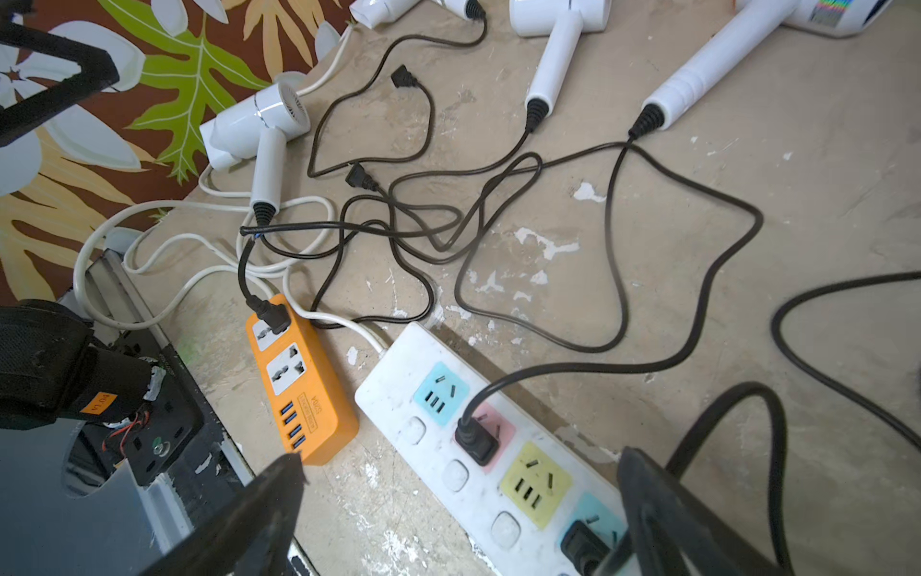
1. Suppose the right side of the image were blacked out. Would the orange power strip at (312, 406) be hidden?
a. yes
b. no
b.
2. Looking at a see-through print of this image from behind, is the orange power strip at (312, 406) to the left or right of the white power strip at (516, 502)?
a. right
b. left
a.
3. If rows were numbered upward starting from the bottom edge, which of the orange power strip at (312, 406) or the white power strip at (516, 502) would be in a higher-numbered row?
a. the white power strip
b. the orange power strip
b.
